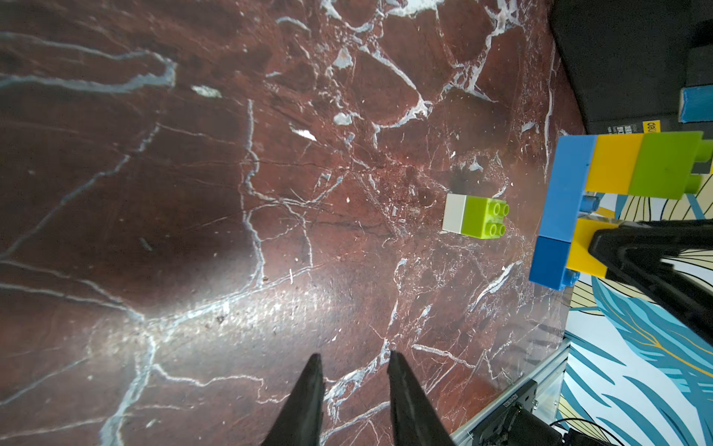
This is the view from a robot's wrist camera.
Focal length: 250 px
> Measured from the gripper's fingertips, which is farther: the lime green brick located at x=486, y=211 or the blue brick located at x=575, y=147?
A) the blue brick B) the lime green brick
A
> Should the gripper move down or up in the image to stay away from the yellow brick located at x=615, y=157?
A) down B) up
A
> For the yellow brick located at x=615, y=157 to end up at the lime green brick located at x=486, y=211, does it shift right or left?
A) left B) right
A
